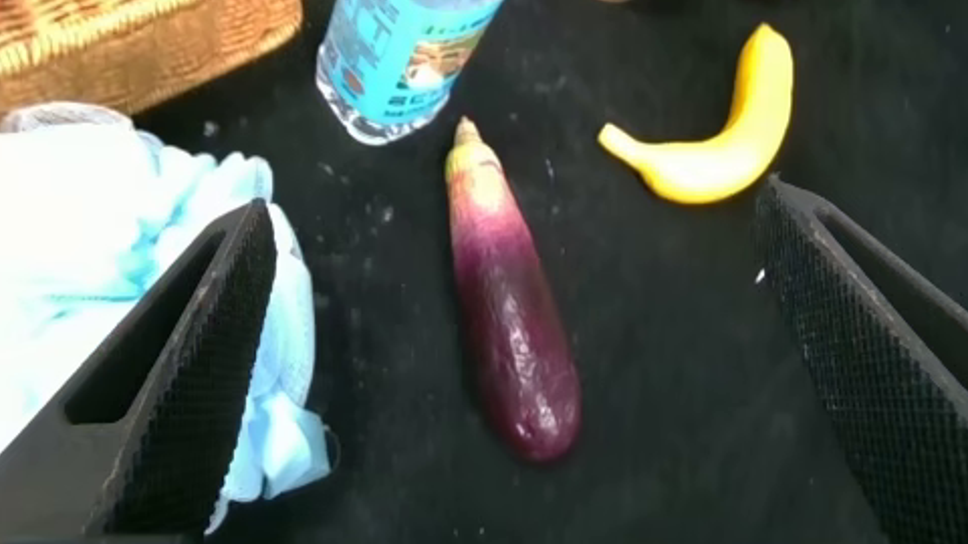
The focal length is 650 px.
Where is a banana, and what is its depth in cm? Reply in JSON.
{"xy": [690, 172], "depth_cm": 36.8}
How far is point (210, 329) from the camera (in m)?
0.094
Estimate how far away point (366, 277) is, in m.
0.299
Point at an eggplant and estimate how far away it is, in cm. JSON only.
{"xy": [525, 373], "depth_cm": 27.2}
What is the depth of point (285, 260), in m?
0.202
